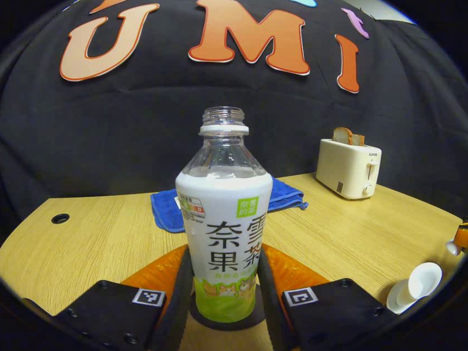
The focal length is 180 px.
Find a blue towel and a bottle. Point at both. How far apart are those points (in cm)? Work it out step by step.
Blue towel: at (286, 196), depth ~ 38.8 cm
Bottle: at (224, 182), depth ~ 8.4 cm
Offset in the image plane ~ 15.4 cm
Depth offset = 38.8 - 8.4 = 30.4 cm
Straight-line distance = sqrt(offset in the image plane**2 + depth offset**2) = sqrt(15.4**2 + 30.4**2) = 34.1 cm
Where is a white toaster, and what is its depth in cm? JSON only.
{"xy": [347, 162], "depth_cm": 39.6}
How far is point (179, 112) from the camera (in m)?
0.415
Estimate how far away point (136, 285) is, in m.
0.071
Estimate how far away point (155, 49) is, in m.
0.330
